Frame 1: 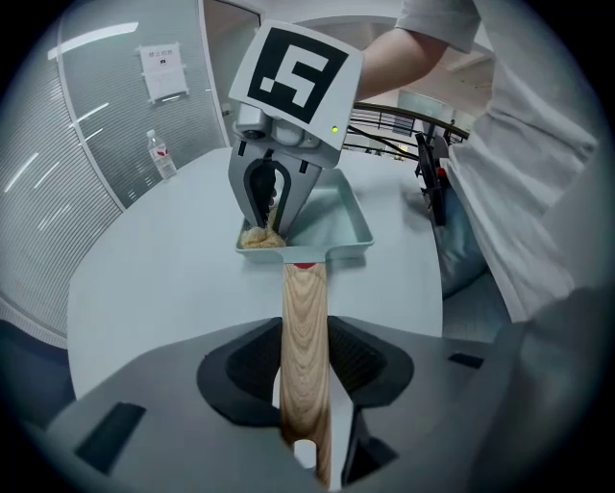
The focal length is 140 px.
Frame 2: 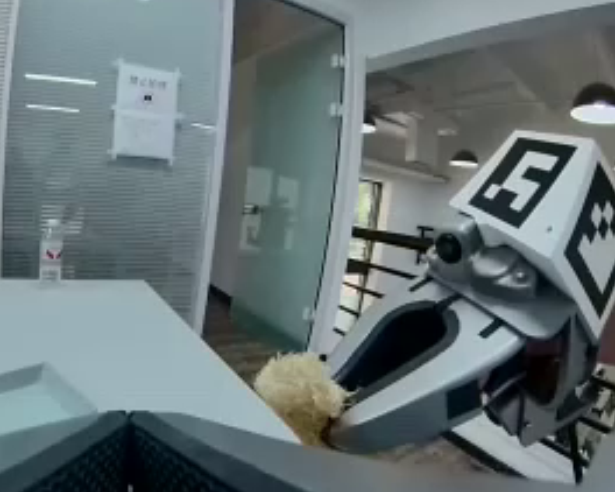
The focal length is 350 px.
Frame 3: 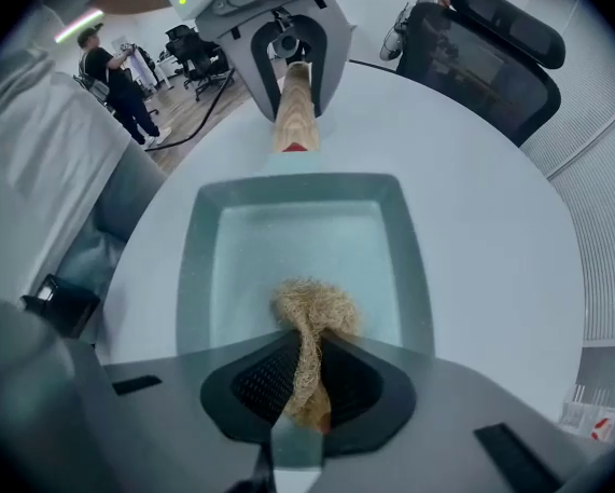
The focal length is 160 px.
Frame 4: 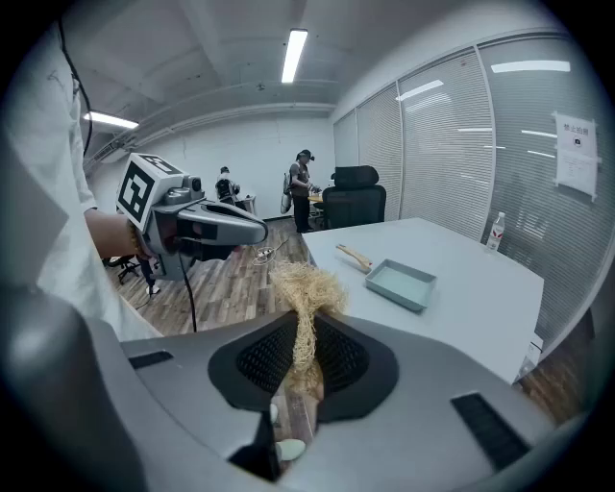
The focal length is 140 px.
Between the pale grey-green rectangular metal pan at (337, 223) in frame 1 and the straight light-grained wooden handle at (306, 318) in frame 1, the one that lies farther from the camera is the pale grey-green rectangular metal pan.
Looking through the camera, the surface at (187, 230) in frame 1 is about 9.4 inches away.
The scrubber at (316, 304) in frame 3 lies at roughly 4.2 inches from the camera.
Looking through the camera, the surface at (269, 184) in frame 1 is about 7.1 inches away.
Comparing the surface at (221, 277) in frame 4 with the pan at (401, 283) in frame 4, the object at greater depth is the surface at (221, 277) in frame 4.
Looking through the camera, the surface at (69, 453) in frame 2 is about 2.5 inches away.
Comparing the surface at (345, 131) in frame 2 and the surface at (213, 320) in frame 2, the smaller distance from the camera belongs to the surface at (345, 131) in frame 2.
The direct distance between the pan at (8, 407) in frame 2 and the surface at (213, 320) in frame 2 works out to 87.5 inches.
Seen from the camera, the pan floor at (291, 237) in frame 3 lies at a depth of 4.9 inches.
